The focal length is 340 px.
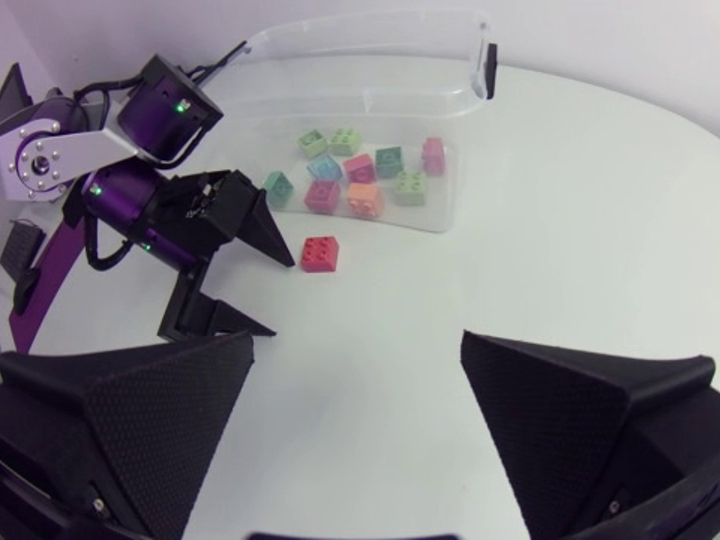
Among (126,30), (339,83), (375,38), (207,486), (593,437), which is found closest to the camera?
(593,437)

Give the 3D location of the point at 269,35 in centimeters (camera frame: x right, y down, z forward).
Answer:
(-11.3, -28.8, 33.8)

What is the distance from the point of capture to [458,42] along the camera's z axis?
27.0 centimetres

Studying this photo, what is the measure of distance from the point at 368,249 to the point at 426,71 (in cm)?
20.3

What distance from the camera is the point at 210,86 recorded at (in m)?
0.302

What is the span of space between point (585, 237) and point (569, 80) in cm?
33.8

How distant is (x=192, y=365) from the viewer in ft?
0.223

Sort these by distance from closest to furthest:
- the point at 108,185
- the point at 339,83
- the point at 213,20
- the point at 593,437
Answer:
1. the point at 593,437
2. the point at 108,185
3. the point at 339,83
4. the point at 213,20

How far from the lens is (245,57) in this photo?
1.074ft

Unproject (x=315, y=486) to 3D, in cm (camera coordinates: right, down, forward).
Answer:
(-3.7, 18.2, 24.3)

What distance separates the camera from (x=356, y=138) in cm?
23.7

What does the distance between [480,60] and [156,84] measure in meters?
0.229

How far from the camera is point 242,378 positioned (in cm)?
9.4

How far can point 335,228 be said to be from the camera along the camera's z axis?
376 mm

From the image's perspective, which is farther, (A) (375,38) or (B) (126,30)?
(B) (126,30)

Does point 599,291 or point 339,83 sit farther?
point 339,83

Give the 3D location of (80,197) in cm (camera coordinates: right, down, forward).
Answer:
(-20.5, -5.0, 18.3)

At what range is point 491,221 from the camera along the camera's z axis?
33.2cm

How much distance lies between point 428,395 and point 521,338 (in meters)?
0.093

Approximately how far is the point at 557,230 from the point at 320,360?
0.268m

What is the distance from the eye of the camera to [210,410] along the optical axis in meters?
0.075

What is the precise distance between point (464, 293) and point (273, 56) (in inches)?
14.07
